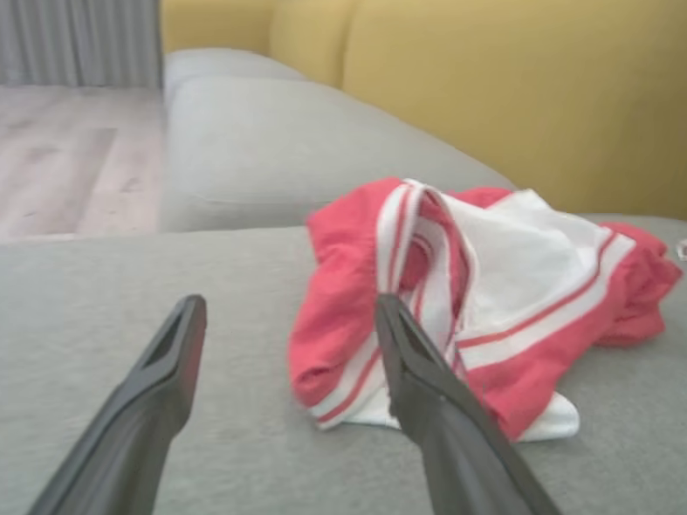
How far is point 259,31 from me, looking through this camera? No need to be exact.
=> about 243cm
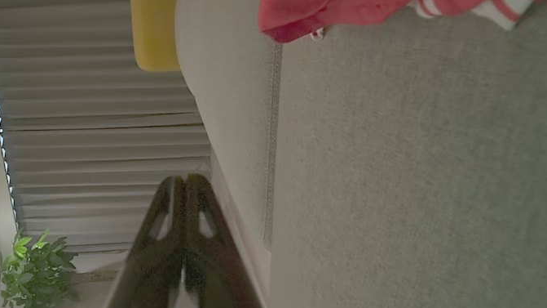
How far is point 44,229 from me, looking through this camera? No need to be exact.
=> about 375cm
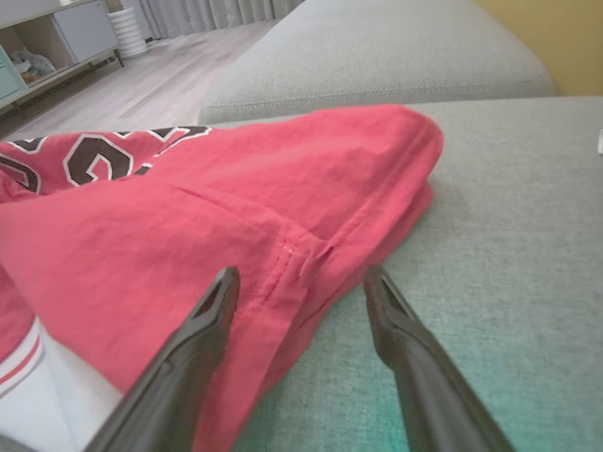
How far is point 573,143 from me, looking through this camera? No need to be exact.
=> about 20cm
